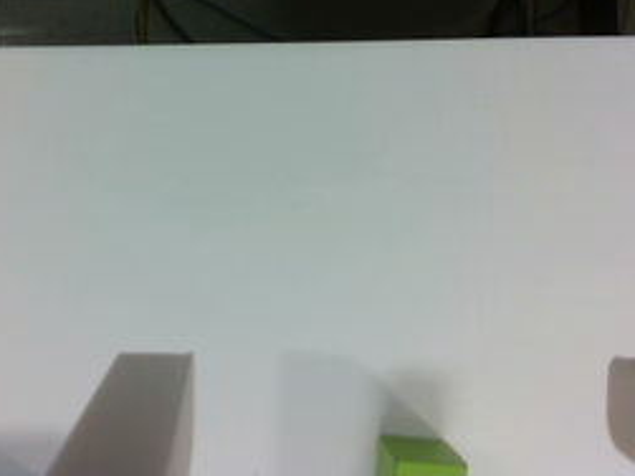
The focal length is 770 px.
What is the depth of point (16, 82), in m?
0.328
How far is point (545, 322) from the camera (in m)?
0.330
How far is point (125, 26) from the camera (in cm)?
128.7
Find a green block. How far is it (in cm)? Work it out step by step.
Position in the image: (403, 457)
Edge pixels: (380, 455), (459, 455)
Size in pixels = 459 − 380 = 79 px
Physical size ≈ 3.1 cm
Depth = focal length × physical size / size in pixels = 770 × 3.1 / 79 = 30.2 cm
